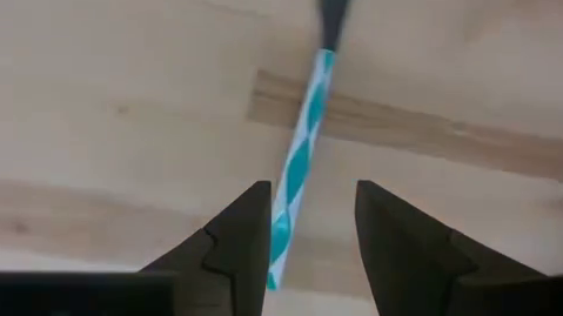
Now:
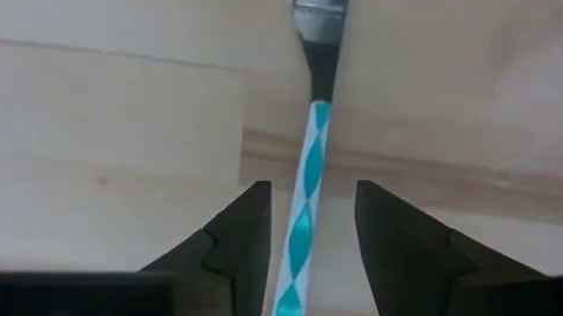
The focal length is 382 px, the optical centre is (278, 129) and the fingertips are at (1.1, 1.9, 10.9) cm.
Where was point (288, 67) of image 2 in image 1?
[303, 16]
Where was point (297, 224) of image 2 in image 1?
[298, 155]
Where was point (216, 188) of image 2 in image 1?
[226, 124]
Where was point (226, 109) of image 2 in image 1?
[243, 50]
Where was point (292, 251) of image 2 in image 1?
[289, 178]
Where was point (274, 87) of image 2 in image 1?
[289, 34]
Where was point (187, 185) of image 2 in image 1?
[199, 117]
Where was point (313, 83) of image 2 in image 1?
[322, 34]
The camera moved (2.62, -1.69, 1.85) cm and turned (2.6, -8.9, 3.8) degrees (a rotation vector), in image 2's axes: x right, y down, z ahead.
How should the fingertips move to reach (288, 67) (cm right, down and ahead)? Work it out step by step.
In image 1: (303, 16)
Lens distortion: small
Corrected for the turn = (303, 16) rotated by (-2.6, 8.9, -3.8) degrees = (356, 29)
Disparity in x = 356 − 288 = 68 px
Pixels from centre = 356 − 278 = 78 px
Depth = (focal length × move right − pixels from centre × move ahead) / disparity = (382 × 2.62 − 78 × 1.85) / 68 = (1000.84 − 144.3) / 68 = 856.54 / 68 = 12.6 cm
Right of the camera = (x − centre x) × depth / focal length = (288 − 278) × 12.6 / 382 = 0.3 cm
Down from the camera = (y − centre y) × depth / focal length = (67 − 129) × 12.6 / 382 = -2.0 cm
From the fingertips = (right, down, depth) − fingertips = (0.3, -2.0, 12.6) − (1.1, 1.9, 10.9) = (-0.8, -3.9, 1.7) cm
Between the fingers? no
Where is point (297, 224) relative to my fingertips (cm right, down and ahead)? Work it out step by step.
In image 1: (298, 155)
Lens distortion: small
Corrected for the turn = (298, 155) rotated by (-2.6, 8.9, -3.8) degrees = (361, 170)
Disparity in x = 361 − 297 = 64 px
Pixels from centre = 361 − 278 = 83 px
Depth = (focal length × move right − pixels from centre × move ahead) / disparity = (382 × 2.62 − 83 × 1.85) / 64 = (1000.84 − 153.55) / 64 = 847.29 / 64 = 13.2 cm
Right of the camera = (x − centre x) × depth / focal length = (297 − 278) × 13.2 / 382 = 0.7 cm
Down from the camera = (y − centre y) × depth / focal length = (224 − 129) × 13.2 / 382 = 3.3 cm
From the fingertips = (right, down, depth) − fingertips = (0.7, 3.3, 13.2) − (1.1, 1.9, 10.9) = (-0.4, 1.4, 2.3) cm
Between the fingers? no
